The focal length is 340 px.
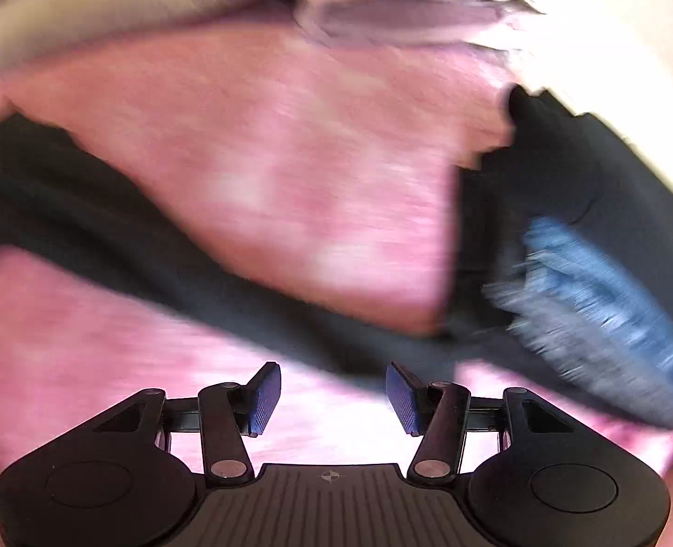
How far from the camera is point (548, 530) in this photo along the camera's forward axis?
0.036 meters

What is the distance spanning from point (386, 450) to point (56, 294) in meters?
0.266

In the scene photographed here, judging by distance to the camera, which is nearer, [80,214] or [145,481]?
[145,481]

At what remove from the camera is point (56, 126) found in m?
0.279

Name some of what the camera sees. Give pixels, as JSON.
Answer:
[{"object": "folded pale cloth", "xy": [401, 6]}, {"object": "sleeve", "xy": [168, 261]}, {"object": "bedspread", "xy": [284, 159]}]

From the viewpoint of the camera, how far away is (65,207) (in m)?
0.222

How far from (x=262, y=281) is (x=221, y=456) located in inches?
7.53

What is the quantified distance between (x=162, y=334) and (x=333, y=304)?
0.122 meters

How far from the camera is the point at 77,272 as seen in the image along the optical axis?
0.699ft

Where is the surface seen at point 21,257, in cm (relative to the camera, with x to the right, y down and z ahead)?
(-26.6, -1.7, 20.7)

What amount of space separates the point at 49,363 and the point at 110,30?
0.451 metres

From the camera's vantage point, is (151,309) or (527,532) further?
(151,309)

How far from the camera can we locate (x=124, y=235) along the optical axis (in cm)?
22.9

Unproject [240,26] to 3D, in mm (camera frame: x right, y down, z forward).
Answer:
(-127, -346, 385)

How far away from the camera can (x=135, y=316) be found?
0.213 m

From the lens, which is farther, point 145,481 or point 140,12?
point 140,12

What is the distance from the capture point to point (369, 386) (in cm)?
22.8

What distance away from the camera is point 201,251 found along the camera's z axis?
246 millimetres
